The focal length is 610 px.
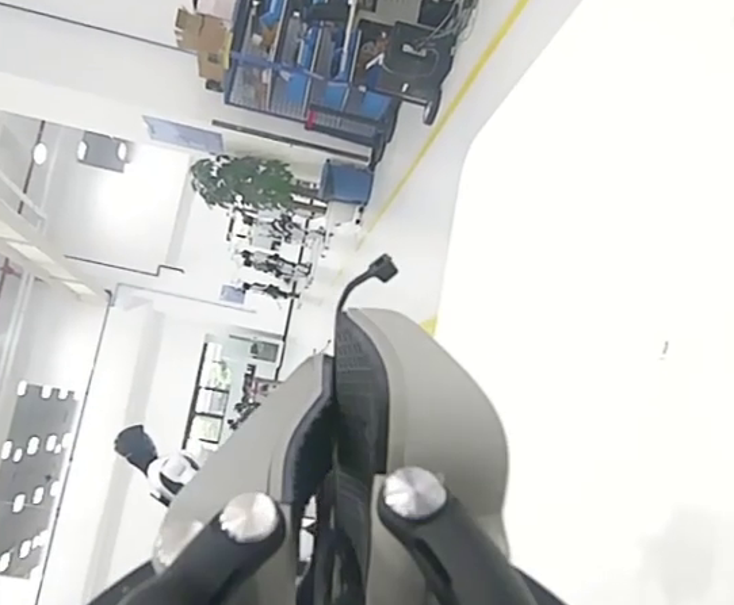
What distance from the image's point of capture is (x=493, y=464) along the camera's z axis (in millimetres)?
96

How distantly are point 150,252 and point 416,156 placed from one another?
4.118 metres

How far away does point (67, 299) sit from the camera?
7180mm

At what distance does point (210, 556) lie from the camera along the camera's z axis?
0.254 ft

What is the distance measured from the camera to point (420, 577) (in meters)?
0.080

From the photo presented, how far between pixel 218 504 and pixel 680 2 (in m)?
0.498

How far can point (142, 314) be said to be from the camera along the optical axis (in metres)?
7.171

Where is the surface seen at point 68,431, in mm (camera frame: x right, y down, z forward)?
(-3484, 1517, 6668)

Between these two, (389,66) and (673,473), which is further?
(389,66)

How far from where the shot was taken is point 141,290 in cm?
718.2

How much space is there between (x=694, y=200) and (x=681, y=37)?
0.133m

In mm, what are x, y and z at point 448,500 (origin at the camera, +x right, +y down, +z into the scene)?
(11, 29, 85)

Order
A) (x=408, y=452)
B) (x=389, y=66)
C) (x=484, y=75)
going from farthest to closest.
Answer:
(x=389, y=66), (x=484, y=75), (x=408, y=452)

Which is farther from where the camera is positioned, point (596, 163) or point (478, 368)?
point (478, 368)

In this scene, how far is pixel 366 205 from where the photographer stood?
560.3 cm

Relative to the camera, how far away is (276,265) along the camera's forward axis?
6916 mm

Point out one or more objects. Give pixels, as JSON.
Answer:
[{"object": "black zip tie", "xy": [379, 268]}]

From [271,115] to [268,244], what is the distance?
1.992 meters
